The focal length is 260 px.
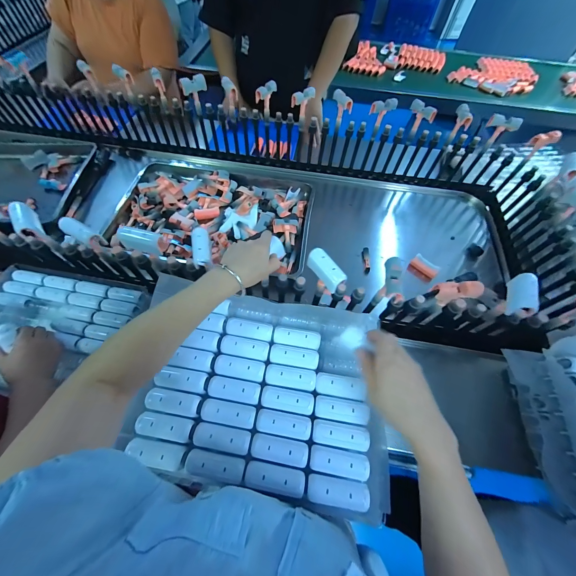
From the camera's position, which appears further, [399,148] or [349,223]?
[349,223]

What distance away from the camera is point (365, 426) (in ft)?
1.193

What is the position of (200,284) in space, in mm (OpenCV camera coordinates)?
(-120, -6, 353)

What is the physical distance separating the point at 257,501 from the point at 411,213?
104.7cm

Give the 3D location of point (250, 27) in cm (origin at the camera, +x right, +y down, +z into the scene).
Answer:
(-13.7, -94.2, 92.1)

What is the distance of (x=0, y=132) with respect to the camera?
0.963m

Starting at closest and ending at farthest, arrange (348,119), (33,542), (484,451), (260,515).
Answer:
(33,542) < (260,515) < (484,451) < (348,119)

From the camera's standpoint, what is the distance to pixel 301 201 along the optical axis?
0.856 metres

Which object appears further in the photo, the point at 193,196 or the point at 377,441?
the point at 193,196

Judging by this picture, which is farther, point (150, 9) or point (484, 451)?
point (150, 9)

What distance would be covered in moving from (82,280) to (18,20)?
1.766 metres

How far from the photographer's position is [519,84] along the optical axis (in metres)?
1.433

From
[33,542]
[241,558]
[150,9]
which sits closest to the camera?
[33,542]

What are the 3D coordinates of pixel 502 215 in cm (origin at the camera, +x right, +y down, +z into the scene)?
(69.5, -23.6, 85.1)

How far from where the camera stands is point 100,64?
3.273 ft

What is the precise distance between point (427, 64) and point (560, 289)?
5.306 ft

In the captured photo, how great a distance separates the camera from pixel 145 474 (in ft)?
0.872

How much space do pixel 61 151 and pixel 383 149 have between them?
1.243 meters

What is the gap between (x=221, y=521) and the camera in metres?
0.226

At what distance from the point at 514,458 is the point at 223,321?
67.1 centimetres

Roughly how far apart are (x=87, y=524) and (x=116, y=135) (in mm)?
1196

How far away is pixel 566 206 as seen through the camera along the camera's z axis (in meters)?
0.623

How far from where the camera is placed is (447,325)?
23.51 inches
